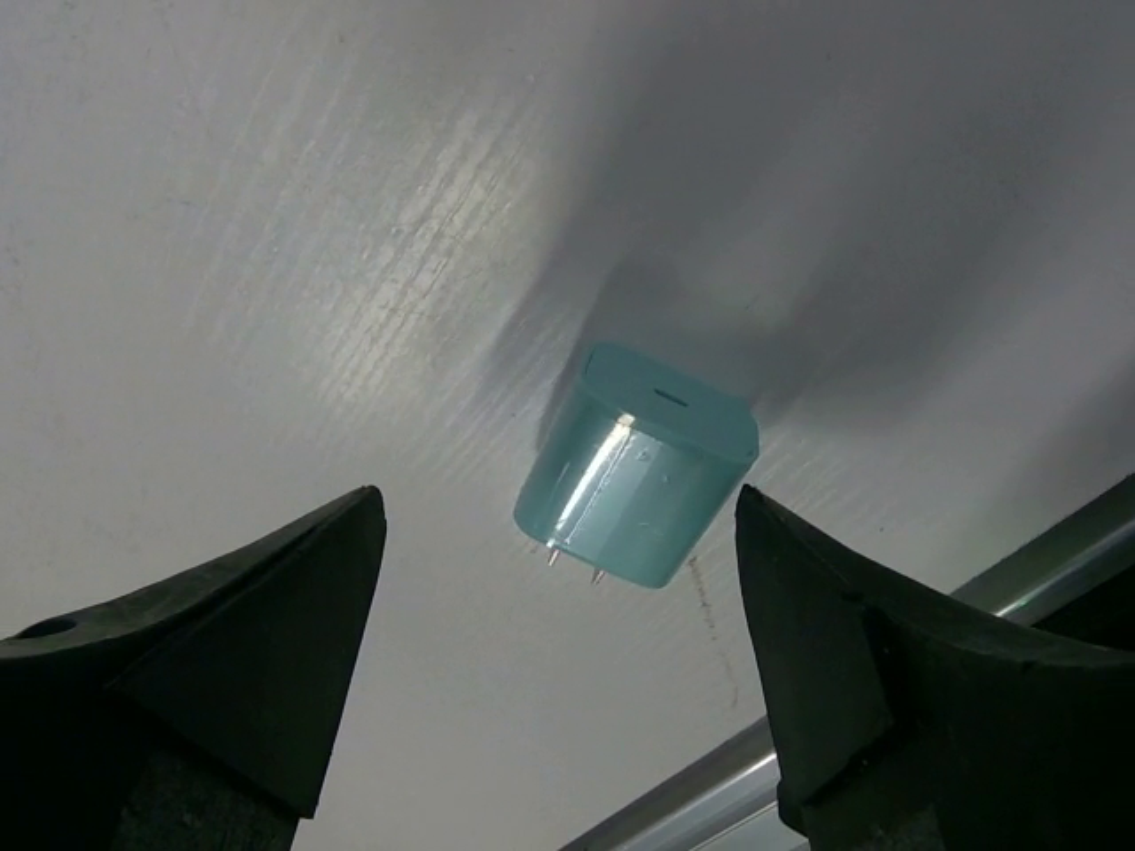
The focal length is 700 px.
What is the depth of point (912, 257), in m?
0.142
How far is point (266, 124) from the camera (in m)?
0.150
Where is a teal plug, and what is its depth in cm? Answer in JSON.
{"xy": [648, 451], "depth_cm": 14.2}
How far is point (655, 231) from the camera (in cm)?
14.8
